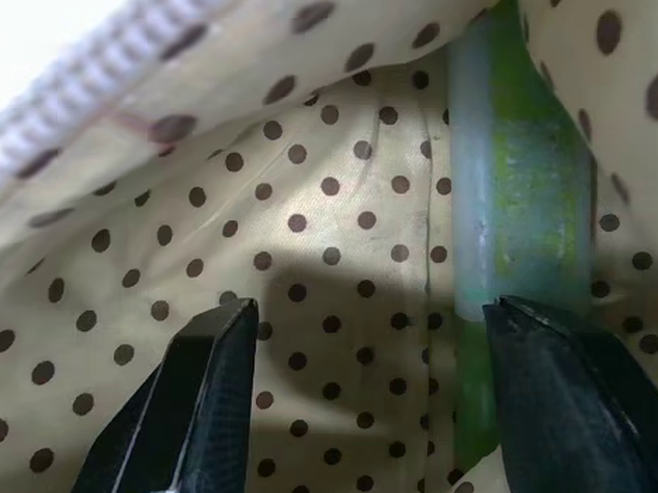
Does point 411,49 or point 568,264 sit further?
point 568,264

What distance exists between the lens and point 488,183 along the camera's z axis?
0.109 metres

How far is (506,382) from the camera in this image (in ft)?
0.277

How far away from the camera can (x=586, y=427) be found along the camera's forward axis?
0.215ft

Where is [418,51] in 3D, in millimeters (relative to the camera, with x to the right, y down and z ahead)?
(12, -25, 73)

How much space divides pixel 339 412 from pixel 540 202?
0.058 meters

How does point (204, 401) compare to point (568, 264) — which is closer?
point (204, 401)

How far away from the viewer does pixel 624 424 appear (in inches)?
2.50

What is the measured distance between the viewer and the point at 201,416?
0.214 ft

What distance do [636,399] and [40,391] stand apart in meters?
0.091

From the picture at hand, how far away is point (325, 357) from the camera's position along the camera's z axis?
0.382ft

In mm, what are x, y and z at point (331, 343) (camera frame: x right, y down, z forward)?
(0, 20, 117)

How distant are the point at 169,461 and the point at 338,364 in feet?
0.194

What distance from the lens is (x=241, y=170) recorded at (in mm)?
114

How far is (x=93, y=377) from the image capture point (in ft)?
0.326

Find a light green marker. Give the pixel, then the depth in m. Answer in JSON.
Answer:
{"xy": [516, 183], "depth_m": 0.108}

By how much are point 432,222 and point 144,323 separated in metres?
0.062
